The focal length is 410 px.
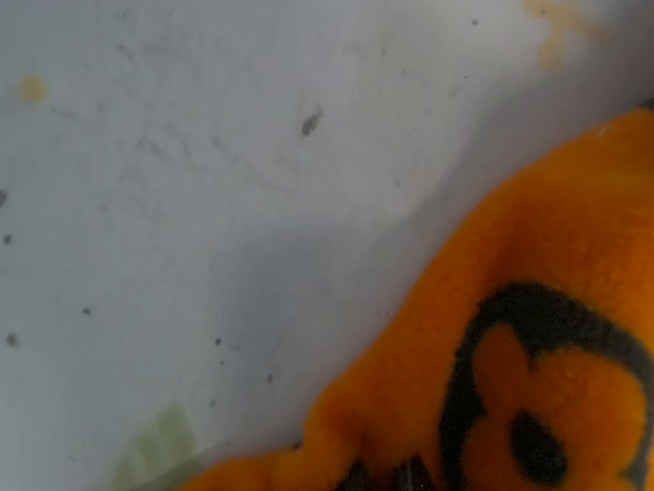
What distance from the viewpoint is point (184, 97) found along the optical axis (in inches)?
3.29

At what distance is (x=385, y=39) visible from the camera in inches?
3.26

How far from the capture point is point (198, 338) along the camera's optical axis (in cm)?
9.3

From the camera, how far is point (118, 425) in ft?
0.313

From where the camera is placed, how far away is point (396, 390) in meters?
0.082

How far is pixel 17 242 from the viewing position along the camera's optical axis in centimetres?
8.8

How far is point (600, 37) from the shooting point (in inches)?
3.30

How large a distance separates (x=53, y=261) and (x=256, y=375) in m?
0.045

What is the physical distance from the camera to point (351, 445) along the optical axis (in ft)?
0.270

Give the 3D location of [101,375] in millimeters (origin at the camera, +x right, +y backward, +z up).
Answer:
(-45, -93, -24)

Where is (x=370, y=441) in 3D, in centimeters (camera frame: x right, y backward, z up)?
(0.9, -8.2, -3.5)

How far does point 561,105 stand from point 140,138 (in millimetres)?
90

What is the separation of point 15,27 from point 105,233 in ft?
0.122

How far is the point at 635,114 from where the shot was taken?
0.257 ft

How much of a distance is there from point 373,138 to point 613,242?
49 mm

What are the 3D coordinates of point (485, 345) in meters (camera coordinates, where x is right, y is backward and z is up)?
(0.030, -0.075, -0.018)

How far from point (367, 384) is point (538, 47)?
7.7 centimetres
